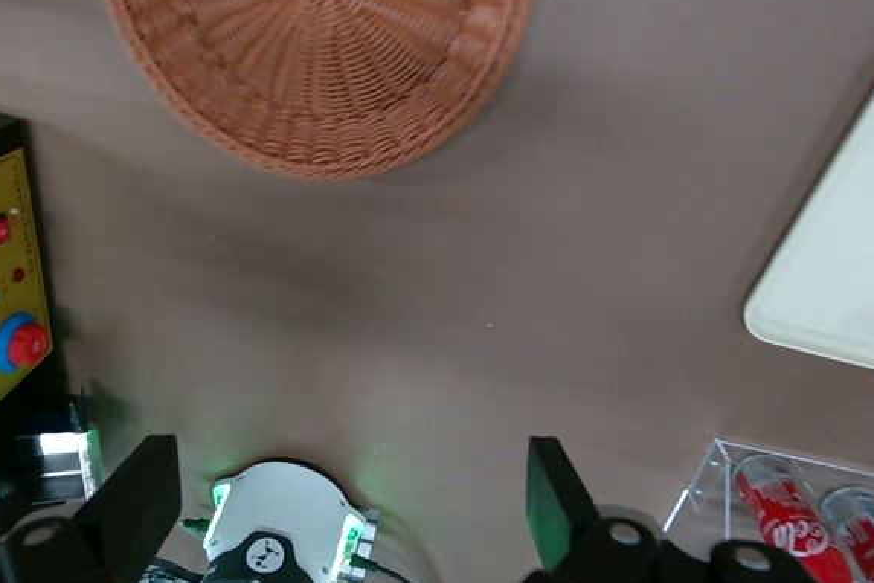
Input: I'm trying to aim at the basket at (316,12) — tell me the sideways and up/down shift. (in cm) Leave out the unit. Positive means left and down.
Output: (5.0, -18.4)
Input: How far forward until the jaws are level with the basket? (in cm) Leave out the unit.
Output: 31.0
